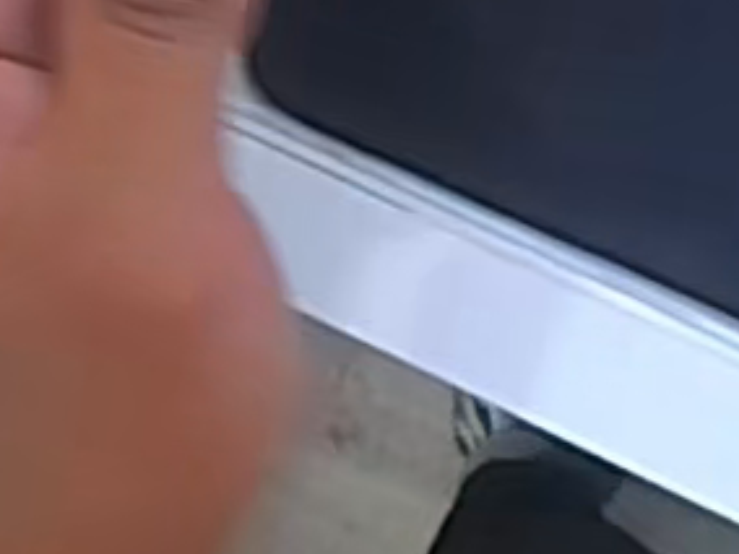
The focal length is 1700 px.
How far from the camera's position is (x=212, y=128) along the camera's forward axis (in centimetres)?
22.2

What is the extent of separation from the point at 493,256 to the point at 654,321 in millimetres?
32

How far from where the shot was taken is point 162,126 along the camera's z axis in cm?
21.7

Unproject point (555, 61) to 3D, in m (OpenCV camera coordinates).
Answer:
(0.034, -0.039, 0.307)

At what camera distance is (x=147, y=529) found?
24.8cm

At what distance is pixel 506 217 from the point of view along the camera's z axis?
0.307m

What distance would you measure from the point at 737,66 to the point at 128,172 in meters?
0.130

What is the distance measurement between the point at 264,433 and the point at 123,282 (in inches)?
1.87

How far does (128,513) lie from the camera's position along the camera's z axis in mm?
244

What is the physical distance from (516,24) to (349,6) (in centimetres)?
3.0

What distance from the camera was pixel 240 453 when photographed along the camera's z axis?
25.4 centimetres

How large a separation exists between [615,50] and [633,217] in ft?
0.101

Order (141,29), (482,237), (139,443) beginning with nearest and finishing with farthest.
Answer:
(141,29)
(139,443)
(482,237)

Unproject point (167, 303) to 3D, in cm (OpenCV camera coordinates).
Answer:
(-2.6, 0.3, 22.2)

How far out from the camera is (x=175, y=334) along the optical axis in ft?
0.738

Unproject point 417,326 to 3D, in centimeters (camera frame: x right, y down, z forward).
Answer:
(0.9, 0.9, 30.5)

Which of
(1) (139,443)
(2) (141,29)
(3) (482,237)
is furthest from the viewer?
(3) (482,237)

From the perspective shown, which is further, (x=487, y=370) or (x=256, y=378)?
(x=487, y=370)

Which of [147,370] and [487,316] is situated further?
[487,316]

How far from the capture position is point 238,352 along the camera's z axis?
238 millimetres

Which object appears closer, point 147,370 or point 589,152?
point 147,370

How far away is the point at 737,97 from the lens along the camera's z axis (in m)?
0.302
